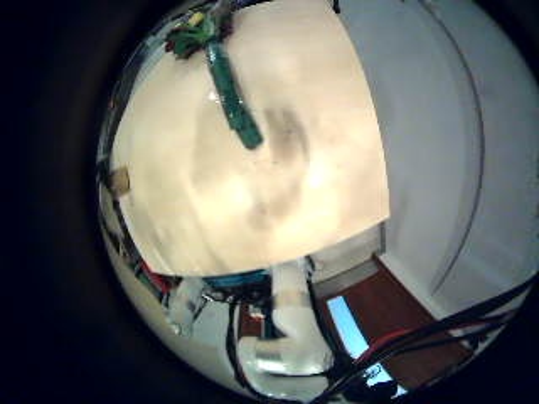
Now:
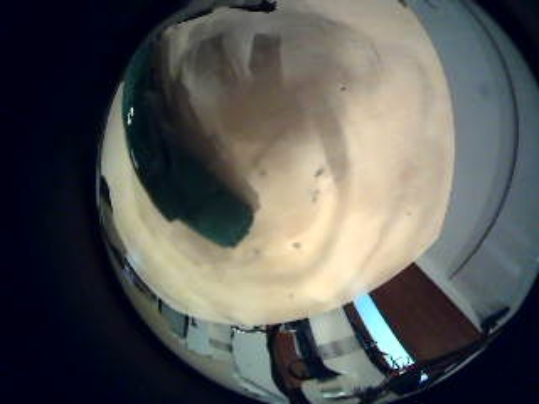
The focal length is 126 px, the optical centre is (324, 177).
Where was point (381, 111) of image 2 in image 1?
[315, 115]
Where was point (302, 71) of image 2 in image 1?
[288, 101]
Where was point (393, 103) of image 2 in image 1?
[321, 112]
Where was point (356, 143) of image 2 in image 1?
[303, 125]
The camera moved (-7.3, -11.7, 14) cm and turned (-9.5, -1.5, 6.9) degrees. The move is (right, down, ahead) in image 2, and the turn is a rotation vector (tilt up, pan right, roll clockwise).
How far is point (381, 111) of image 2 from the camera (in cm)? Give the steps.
Match in image 1: (315, 115)
Lens distortion: too large to triangulate
Depth ≈ 8.4 cm
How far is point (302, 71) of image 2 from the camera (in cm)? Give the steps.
Match in image 1: (288, 101)
Lens distortion: too large to triangulate
Depth ≈ 6.2 cm
